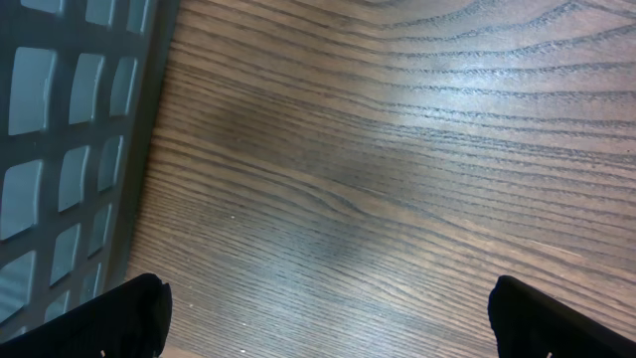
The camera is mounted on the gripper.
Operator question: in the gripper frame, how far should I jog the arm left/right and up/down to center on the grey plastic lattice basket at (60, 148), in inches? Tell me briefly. You'd move 3.5 inches left and 1.3 inches up.
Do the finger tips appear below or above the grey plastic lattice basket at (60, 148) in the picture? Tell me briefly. The finger tips appear below the grey plastic lattice basket at (60, 148) in the picture.
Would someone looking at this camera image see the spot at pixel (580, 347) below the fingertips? Yes.
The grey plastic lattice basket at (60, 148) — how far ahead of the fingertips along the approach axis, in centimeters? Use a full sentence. In the pointing direction, the distance still to close between the jaws and the grey plastic lattice basket at (60, 148) is 3.5 centimeters.
